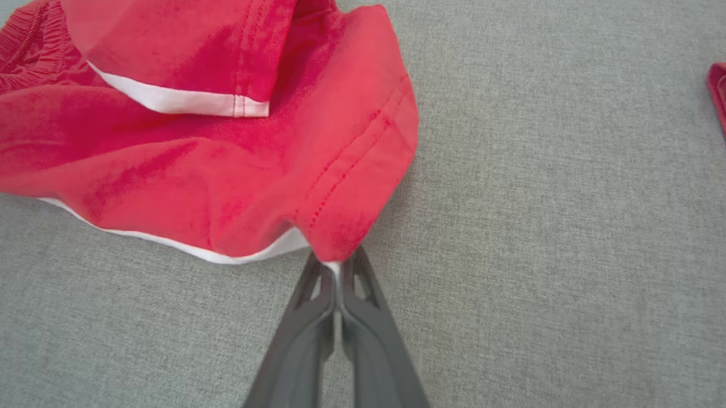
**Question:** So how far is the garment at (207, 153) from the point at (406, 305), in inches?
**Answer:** 4.3 inches.

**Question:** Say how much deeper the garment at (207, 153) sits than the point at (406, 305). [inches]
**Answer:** 0.9 inches.

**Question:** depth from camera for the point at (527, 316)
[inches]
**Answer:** 5.5 inches.

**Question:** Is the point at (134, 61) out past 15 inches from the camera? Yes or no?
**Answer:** No.

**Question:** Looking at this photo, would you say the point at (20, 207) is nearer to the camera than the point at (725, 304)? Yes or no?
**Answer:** No.

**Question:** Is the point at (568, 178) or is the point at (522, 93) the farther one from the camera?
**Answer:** The point at (522, 93).

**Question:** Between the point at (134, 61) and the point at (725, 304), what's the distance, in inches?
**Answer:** 10.1 inches.

